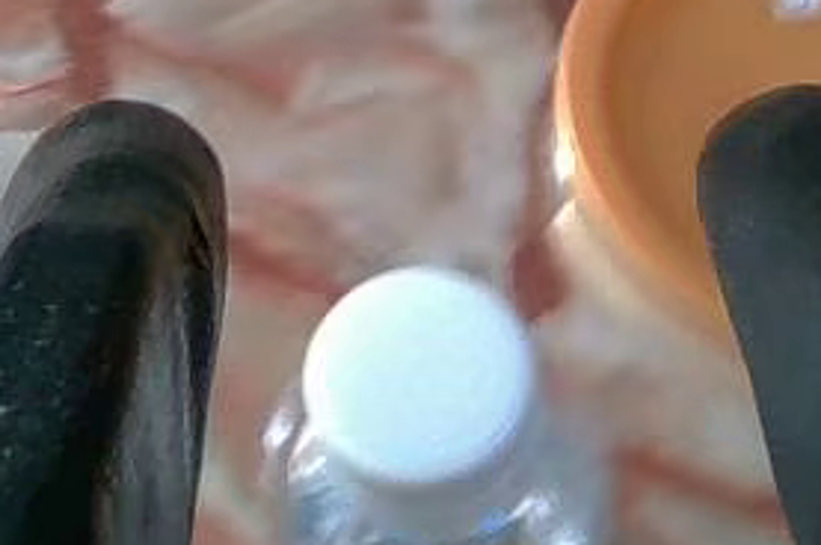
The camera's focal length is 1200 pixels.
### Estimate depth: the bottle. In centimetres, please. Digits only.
14.8

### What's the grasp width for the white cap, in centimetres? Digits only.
2.8

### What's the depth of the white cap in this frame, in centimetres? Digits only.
15.0

